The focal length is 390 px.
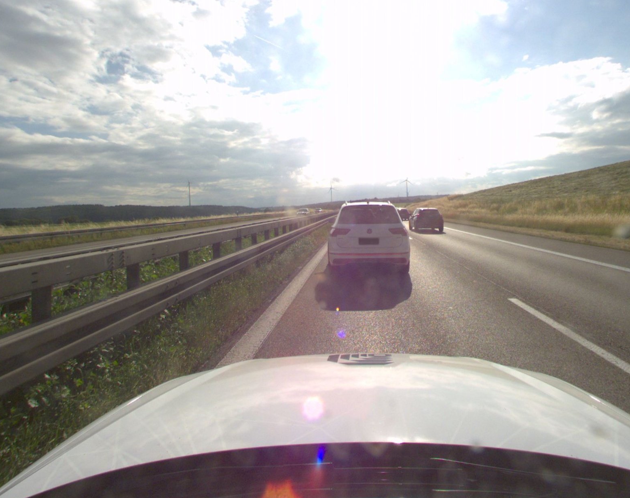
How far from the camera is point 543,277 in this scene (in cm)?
781

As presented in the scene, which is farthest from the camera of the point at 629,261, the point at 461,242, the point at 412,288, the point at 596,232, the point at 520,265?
the point at 596,232

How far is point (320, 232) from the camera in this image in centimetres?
1840

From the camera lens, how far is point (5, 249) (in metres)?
19.2

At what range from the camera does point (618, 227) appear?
17.7 meters

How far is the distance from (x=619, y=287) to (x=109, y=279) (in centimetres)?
807

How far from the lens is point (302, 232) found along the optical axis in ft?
51.8

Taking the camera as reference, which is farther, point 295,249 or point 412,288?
point 295,249

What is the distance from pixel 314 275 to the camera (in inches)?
349

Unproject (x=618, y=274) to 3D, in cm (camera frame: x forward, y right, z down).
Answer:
(792, 652, 57)

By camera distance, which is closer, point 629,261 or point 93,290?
point 93,290

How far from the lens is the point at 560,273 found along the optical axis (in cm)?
821

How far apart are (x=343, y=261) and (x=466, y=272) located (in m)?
2.94

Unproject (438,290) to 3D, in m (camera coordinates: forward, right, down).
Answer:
(7.15, 2.29, 0.74)

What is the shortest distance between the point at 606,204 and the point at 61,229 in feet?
145

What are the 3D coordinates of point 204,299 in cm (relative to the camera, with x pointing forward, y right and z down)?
(545, -143, 63)

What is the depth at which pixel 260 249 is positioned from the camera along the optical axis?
9.10 m

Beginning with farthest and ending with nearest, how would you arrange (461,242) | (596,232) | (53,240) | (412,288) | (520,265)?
(53,240), (596,232), (461,242), (520,265), (412,288)

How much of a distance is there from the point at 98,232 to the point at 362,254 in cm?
2281

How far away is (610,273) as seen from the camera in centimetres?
808

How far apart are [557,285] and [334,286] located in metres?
4.20

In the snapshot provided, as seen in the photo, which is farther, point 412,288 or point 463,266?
point 463,266

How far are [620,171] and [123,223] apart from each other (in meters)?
88.3
